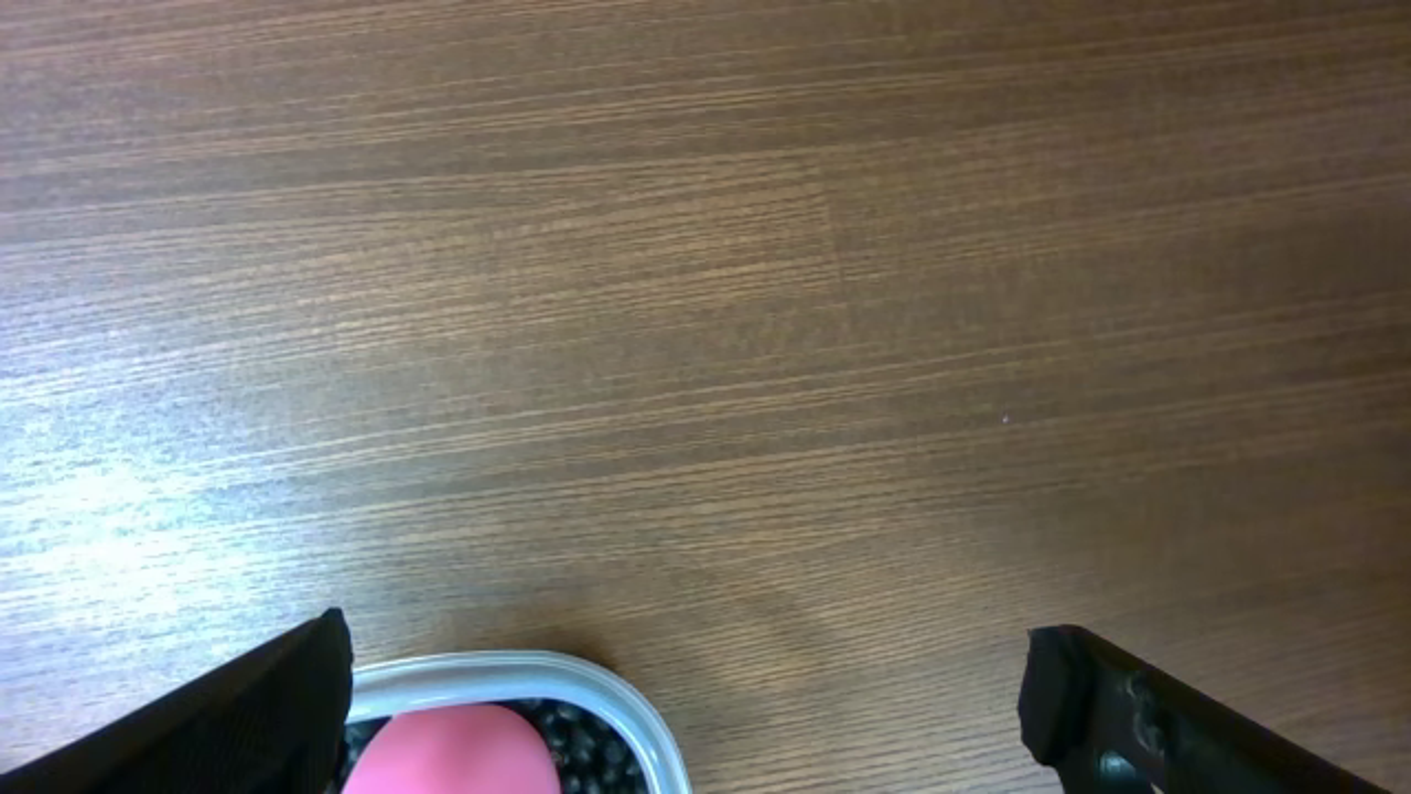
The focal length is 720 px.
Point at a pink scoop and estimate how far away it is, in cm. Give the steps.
Position in the image: (457, 748)
Opposite edges: (364, 749), (547, 749)
Size in the image = 547 - 364 = 183 px
Actual size: about 5.2 cm
Distance = focal length * actual size / size in the image = 720 * 5.2 / 183 = 20.5 cm
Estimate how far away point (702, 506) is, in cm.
27.2
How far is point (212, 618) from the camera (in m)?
0.265
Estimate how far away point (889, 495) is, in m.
0.274
